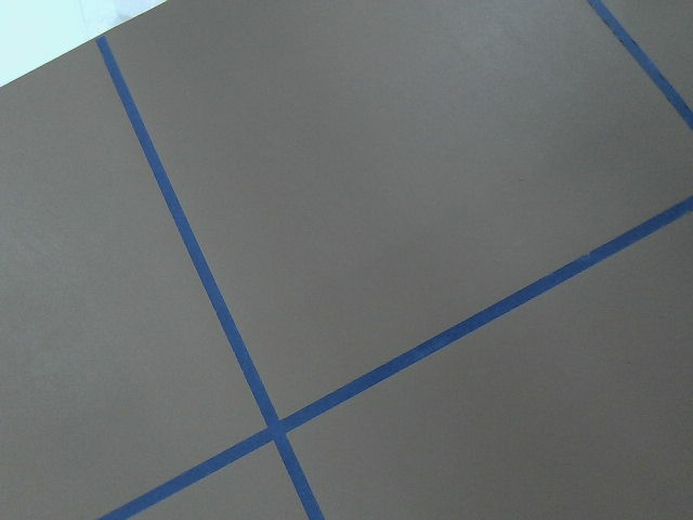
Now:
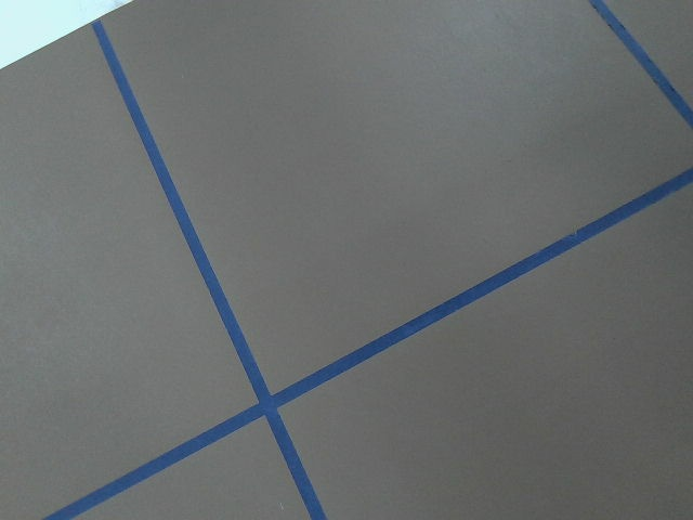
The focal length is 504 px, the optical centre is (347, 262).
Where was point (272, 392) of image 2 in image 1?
[280, 417]
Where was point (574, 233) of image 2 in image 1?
[586, 255]
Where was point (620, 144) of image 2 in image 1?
[633, 164]
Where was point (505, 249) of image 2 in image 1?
[516, 271]
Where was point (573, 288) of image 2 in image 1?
[585, 312]
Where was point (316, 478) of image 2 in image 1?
[326, 505]
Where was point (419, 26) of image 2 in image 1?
[428, 42]
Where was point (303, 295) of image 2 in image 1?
[311, 317]
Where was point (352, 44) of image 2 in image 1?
[360, 60]
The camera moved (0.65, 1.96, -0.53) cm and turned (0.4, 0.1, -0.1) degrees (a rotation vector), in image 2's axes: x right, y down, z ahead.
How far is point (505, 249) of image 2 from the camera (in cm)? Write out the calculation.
Match in image 1: (516, 271)
Lens distortion: small
With the camera's turn undone = (516, 271) rotated by (-0.4, -0.1, 0.1) degrees = (515, 275)
Disparity in y = 275 − 249 = 26 px
Pixels from centre = 275 − 262 = 13 px
Depth = (focal length × move down − pixels from centre × move ahead) / disparity = (504 × 1.96 − 13 × (-0.53)) / 26 = (987.84 − (-6.89)) / 26 = 994.73 / 26 = 38.3 cm
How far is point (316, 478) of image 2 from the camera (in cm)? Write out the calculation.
Match in image 1: (326, 505)
Lens distortion: small
With the camera's turn undone = (326, 505) rotated by (-0.4, -0.1, 0.1) degrees = (325, 509)
Disparity in y = 509 − 478 = 31 px
Pixels from centre = 509 − 262 = 247 px
Depth = (focal length × move down − pixels from centre × move ahead) / disparity = (504 × 1.96 − 247 × (-0.53)) / 31 = (987.84 − (-130.91)) / 31 = 1118.75 / 31 = 36.1 cm
